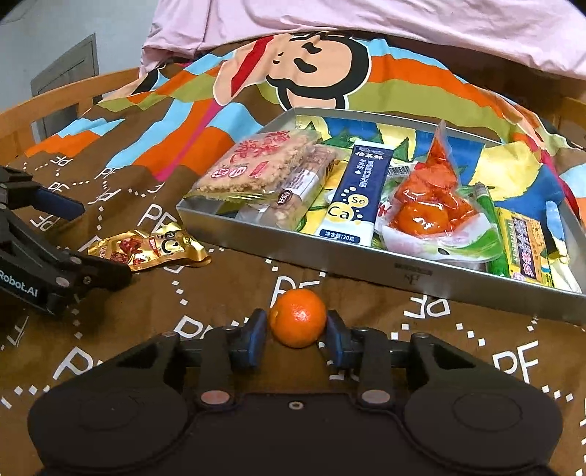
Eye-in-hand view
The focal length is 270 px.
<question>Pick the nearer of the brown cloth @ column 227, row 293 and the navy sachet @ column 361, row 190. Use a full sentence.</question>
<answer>Between the brown cloth @ column 227, row 293 and the navy sachet @ column 361, row 190, the one that comes first in depth is the brown cloth.</answer>
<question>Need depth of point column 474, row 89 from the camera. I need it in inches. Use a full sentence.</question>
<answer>The camera sees point column 474, row 89 at a depth of 14.6 in.</answer>
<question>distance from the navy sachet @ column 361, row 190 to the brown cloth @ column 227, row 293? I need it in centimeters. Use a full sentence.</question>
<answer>The estimated distance from the brown cloth @ column 227, row 293 to the navy sachet @ column 361, row 190 is 13.2 cm.</answer>
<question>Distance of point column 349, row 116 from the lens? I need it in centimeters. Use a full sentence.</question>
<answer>Along the camera's viewing axis, point column 349, row 116 is 33.9 cm out.</answer>
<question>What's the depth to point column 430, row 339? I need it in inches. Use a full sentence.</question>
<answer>Point column 430, row 339 appears at a camera distance of 3.3 in.</answer>
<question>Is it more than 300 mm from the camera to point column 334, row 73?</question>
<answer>Yes.</answer>
